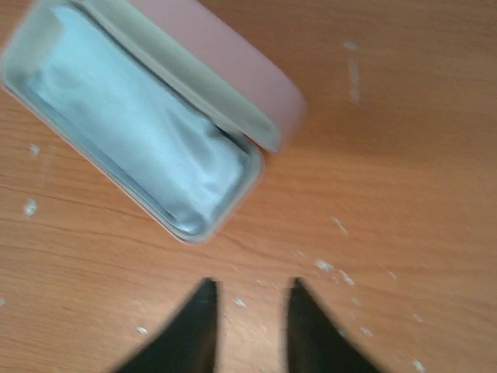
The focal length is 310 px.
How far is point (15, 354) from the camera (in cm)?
20.8
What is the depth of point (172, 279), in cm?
18.9
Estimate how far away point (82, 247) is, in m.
0.196
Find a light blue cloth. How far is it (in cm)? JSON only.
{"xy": [182, 161], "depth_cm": 17.4}
